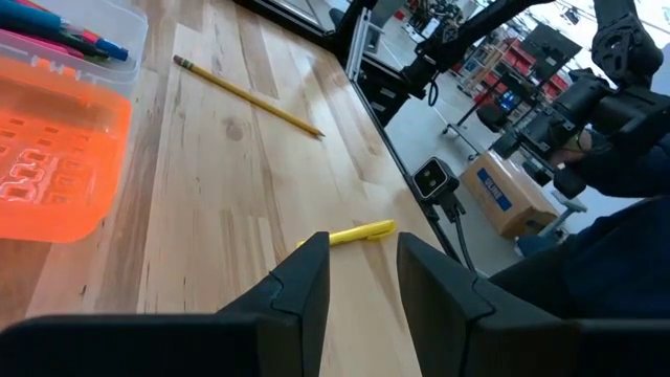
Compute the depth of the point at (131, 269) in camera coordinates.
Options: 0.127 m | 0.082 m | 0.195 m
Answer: 0.195 m
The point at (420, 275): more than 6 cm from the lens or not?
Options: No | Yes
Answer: Yes
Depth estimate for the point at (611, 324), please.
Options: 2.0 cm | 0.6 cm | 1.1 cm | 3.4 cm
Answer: 3.4 cm
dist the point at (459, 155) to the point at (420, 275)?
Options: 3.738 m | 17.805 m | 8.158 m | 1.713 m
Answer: 3.738 m
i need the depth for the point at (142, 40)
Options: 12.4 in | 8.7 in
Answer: 12.4 in
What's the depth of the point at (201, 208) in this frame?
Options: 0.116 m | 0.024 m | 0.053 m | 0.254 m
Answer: 0.254 m
